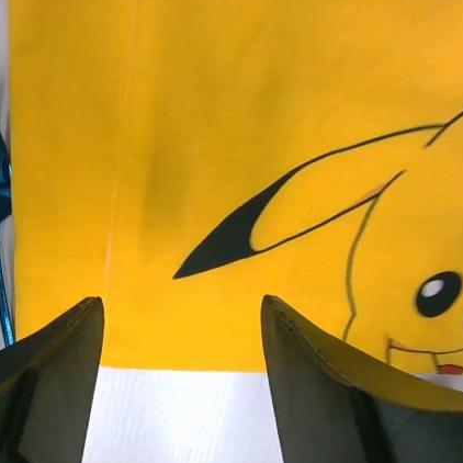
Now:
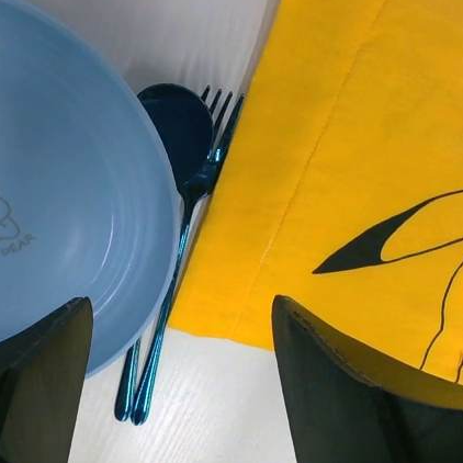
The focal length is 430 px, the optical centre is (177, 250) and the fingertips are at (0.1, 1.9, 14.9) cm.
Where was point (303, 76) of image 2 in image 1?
[73, 44]
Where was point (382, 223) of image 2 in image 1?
[242, 207]
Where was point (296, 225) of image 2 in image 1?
[133, 227]
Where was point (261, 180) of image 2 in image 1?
[68, 183]
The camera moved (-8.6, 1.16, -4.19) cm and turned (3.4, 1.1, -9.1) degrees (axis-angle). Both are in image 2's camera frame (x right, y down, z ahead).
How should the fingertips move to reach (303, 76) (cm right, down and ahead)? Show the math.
Match in image 1: (73, 44)
Lens distortion: small
With the camera's turn undone = (73, 44) rotated by (-3.4, -1.1, 9.1) degrees = (98, 60)
Shift in x = 98 − 303 = -205 px
Pixels from centre = 98 − 177 = -79 px
Depth = (focal length × move right − pixels from centre × move ahead) ÷ shift = (430 × (-8.6) − (-79) × (-4.19)) ÷ (-205) = (-3698 − 331.01) ÷ (-205) = -4029.01 ÷ (-205) = 19.7 cm
Right of the camera = (x − centre x) × depth ÷ focal length = (303 − 177) × 19.7 ÷ 430 = 5.8 cm
Down from the camera = (y − centre y) × depth ÷ focal length = (76 − 250) × 19.7 ÷ 430 = -8.0 cm
Offset = (right, down, depth) − fingertips = (5.8, -8.0, 19.7) − (0.1, 1.9, 14.9) = (5.7, -9.9, 4.8) cm
Between the fingers? no
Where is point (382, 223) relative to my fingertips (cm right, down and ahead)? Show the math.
Match in image 1: (242, 207)
Lens distortion: small
With the camera's turn undone = (242, 207) rotated by (-3.4, -1.1, 9.1) degrees = (237, 243)
Shift in x = 237 − 382 = -145 px
Pixels from centre = 237 − 177 = 60 px
Depth = (focal length × move right − pixels from centre × move ahead) ÷ shift = (430 × (-8.6) − 60 × (-4.19)) ÷ (-145) = (-3698 − (-251.4)) ÷ (-145) = -3446.6 ÷ (-145) = 23.8 cm
Right of the camera = (x − centre x) × depth ÷ focal length = (382 − 177) × 23.8 ÷ 430 = 11.3 cm
Down from the camera = (y − centre y) × depth ÷ focal length = (223 − 250) × 23.8 ÷ 430 = -1.5 cm
Offset = (right, down, depth) − fingertips = (11.3, -1.5, 23.8) − (0.1, 1.9, 14.9) = (11.2, -3.4, 8.9) cm
Between the fingers? no
